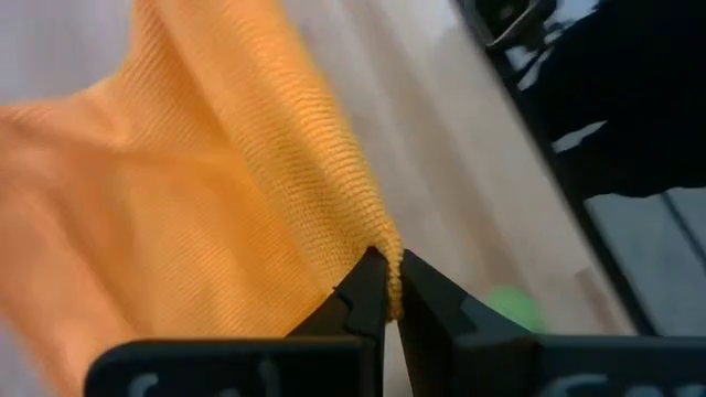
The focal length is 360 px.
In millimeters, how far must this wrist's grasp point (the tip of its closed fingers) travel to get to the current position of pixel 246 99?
71

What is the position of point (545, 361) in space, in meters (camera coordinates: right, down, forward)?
(0.019, 0.016, 0.035)

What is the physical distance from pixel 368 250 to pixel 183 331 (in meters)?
0.090

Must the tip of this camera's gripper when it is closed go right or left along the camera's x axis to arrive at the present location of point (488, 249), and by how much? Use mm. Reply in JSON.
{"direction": "right", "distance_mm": 65}

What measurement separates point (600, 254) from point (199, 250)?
0.785 feet

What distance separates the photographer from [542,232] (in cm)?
22.0

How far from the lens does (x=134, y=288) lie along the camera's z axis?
0.467ft

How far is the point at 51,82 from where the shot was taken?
0.154 metres

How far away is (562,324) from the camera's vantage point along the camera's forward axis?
20.3 cm

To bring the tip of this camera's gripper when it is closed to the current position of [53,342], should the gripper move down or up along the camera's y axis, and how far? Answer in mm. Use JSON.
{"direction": "down", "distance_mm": 32}

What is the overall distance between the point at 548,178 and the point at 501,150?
39 mm

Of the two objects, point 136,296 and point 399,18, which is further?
point 399,18

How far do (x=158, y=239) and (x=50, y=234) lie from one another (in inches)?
1.50

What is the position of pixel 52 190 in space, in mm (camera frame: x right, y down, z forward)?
(-122, -5, 142)

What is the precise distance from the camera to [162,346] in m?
0.035

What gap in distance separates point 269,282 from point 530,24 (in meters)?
0.234

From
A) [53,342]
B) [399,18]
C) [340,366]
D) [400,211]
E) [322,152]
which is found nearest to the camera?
[340,366]

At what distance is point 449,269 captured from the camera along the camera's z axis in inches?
7.48

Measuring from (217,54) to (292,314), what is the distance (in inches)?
4.13

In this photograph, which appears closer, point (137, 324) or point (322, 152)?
point (322, 152)

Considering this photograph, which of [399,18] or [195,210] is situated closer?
[195,210]

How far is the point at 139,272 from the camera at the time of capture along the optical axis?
0.474 ft

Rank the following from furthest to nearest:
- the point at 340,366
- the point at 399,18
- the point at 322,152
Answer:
the point at 399,18 > the point at 322,152 > the point at 340,366

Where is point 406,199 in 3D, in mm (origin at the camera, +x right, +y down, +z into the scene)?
(27, -2, 195)

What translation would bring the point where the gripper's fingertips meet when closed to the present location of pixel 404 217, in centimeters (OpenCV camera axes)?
(1.6, -1.1, 8.1)

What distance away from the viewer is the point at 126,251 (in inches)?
5.72

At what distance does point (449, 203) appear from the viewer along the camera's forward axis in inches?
8.01
